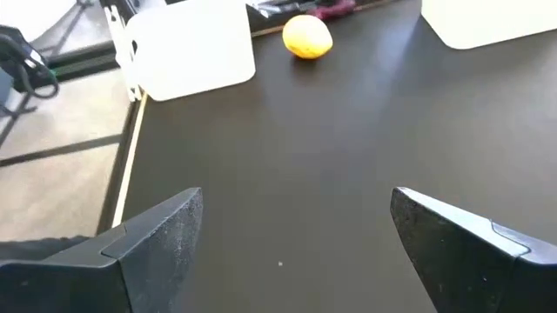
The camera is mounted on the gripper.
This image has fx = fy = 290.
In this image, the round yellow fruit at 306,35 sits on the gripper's right.
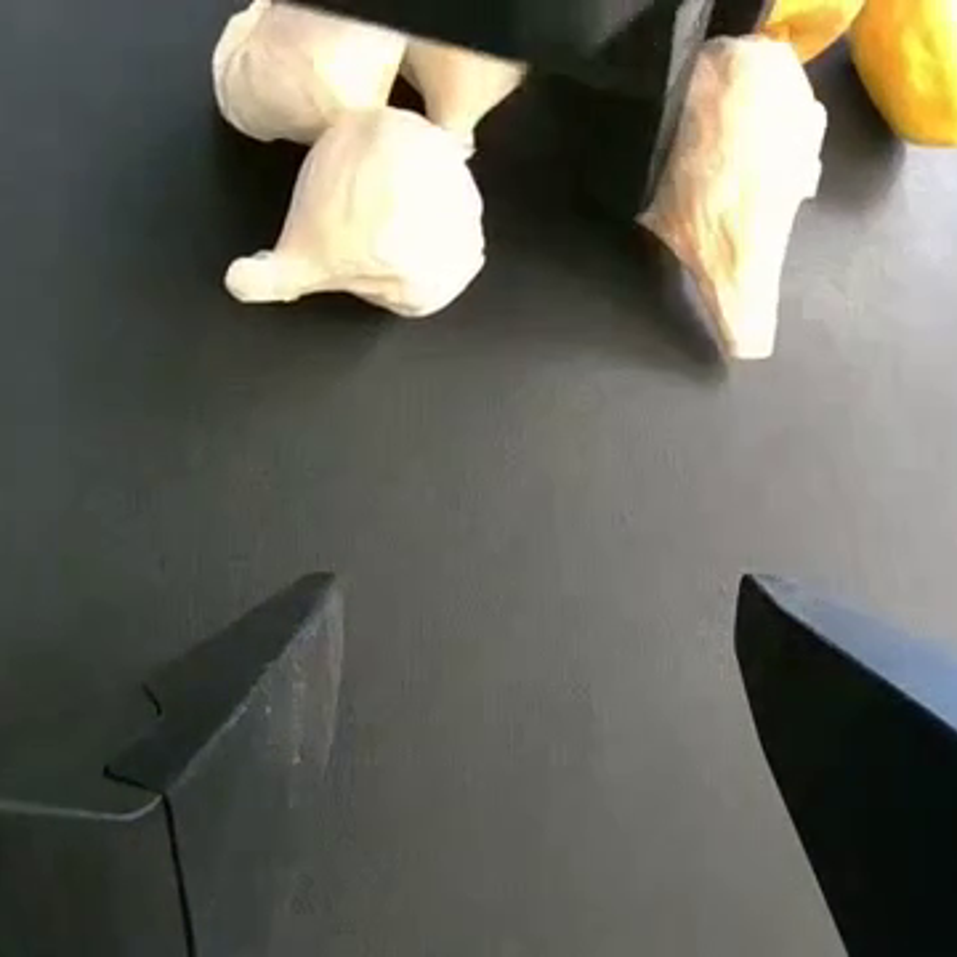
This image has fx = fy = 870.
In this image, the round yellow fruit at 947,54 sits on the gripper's right.
